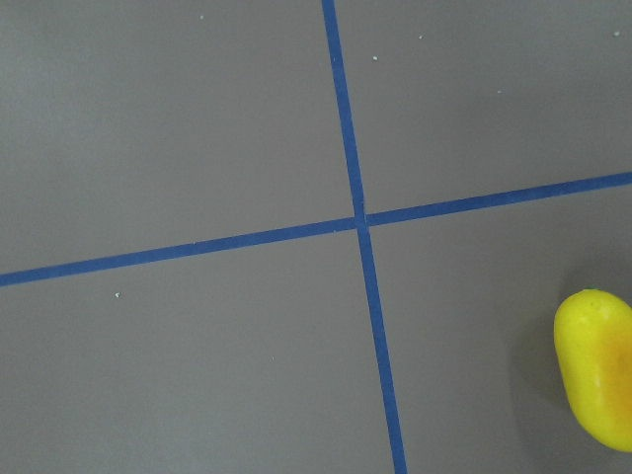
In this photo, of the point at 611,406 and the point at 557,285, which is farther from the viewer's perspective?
the point at 557,285

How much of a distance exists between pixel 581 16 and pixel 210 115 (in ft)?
1.007

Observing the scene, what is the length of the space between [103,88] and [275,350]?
26.1 cm

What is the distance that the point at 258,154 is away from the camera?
0.376 m

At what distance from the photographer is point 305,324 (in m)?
0.376

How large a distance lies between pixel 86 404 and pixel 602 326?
40.7cm

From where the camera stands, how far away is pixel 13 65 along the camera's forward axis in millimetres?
386

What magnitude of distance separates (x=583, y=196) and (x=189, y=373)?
1.150 ft

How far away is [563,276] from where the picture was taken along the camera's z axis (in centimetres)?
36.6

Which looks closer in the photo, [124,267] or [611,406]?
[611,406]

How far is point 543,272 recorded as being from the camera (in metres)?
0.367

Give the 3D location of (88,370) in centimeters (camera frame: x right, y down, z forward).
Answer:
(-19.2, 11.1, 38.6)

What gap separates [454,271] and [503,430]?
0.440ft

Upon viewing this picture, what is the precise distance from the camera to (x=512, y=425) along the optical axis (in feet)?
1.210

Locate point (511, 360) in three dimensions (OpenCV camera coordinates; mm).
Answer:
(157, 98, 369)

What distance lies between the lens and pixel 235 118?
37.7 cm

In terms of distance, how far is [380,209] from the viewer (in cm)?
37.2

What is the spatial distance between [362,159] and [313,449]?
0.241 m

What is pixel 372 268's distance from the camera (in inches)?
14.68

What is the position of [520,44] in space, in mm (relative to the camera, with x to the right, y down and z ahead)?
(163, -155, 365)
